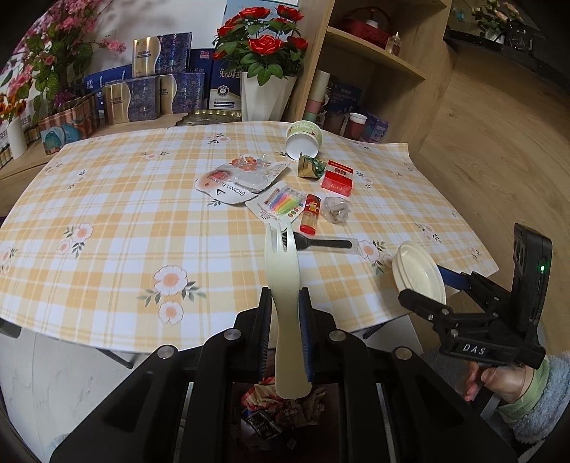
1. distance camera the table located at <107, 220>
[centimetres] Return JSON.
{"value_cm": 24.1}
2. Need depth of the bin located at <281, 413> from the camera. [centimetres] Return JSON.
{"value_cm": 32.8}
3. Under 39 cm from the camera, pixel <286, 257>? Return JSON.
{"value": true}
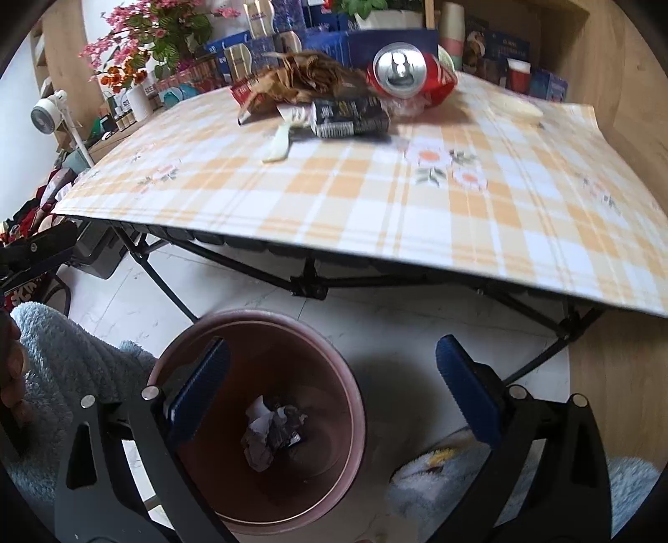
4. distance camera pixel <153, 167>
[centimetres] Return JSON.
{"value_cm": 24.4}
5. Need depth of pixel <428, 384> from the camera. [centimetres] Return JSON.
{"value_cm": 51.6}
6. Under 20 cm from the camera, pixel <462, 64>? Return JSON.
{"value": false}
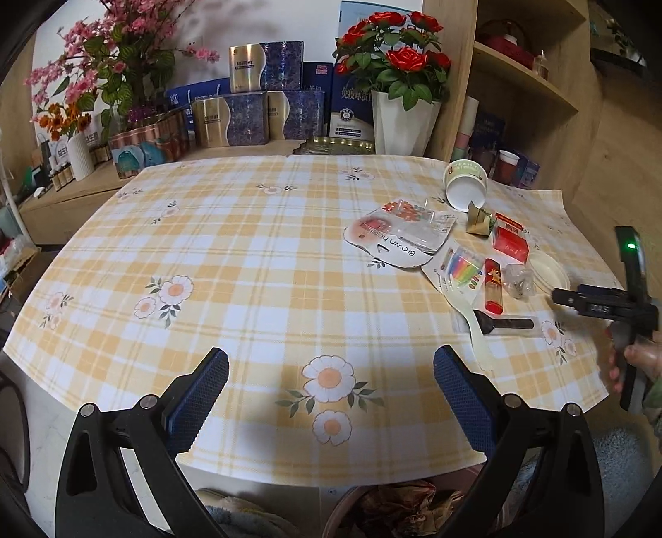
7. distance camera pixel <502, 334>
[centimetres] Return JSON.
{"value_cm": 21.3}
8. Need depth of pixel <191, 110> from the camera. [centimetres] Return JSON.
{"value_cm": 60.1}
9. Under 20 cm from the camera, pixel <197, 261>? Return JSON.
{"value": false}
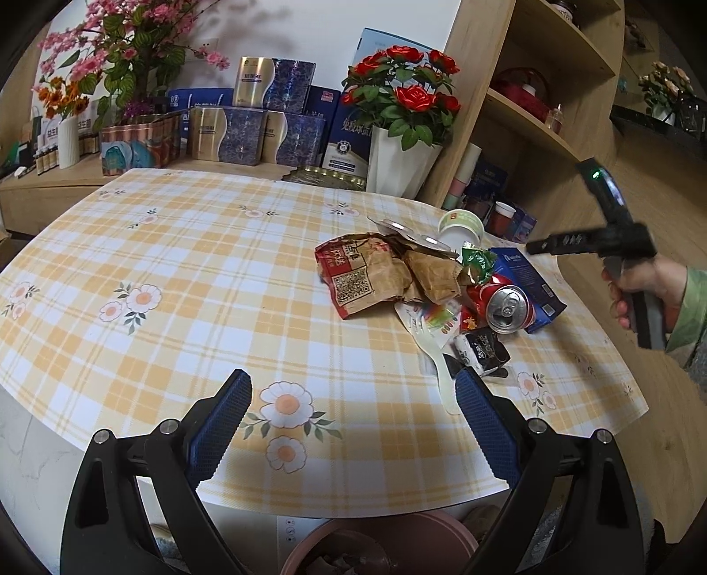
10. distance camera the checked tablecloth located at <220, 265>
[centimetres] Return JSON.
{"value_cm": 27.7}
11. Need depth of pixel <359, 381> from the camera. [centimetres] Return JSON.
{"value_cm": 21.6}
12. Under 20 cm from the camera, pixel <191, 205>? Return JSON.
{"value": false}
